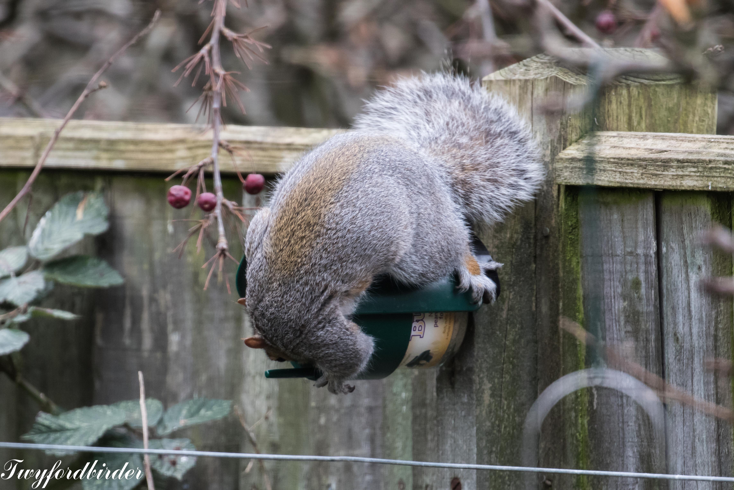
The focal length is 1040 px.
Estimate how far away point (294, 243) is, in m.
0.730
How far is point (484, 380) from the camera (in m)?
0.788
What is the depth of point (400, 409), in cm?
89.7
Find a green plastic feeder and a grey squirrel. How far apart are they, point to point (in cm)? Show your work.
Green plastic feeder: pixel (404, 325), depth ≈ 74.1 cm
Grey squirrel: pixel (384, 216), depth ≈ 75.4 cm
Difference in the image plane ≈ 7.9 cm
Depth difference = 75.4 - 74.1 = 1.3 cm
Straight-line distance = √(difference in the image plane² + depth difference²) = √(7.9² + 1.3²) = 8.0 cm
